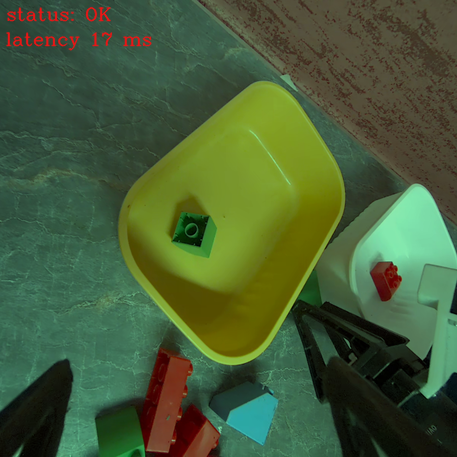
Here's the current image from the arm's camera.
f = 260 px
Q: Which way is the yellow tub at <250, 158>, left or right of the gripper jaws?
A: Right.
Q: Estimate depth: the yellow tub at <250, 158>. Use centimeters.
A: Roughly 31.8 centimetres.
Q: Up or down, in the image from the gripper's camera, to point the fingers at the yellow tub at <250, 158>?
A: Up.
